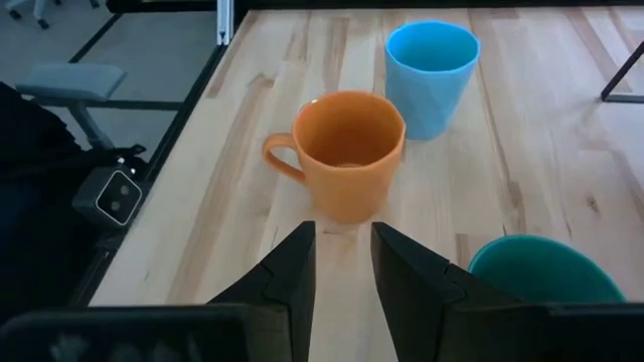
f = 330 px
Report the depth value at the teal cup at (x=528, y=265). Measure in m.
0.195 metres
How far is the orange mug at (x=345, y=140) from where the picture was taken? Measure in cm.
30.4 centimetres
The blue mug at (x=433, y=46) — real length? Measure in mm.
119 millimetres
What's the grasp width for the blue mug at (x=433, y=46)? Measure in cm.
7.5 centimetres
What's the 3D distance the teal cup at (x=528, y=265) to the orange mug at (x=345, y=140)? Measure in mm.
174 millimetres
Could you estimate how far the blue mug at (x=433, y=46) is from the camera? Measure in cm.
34.0 centimetres
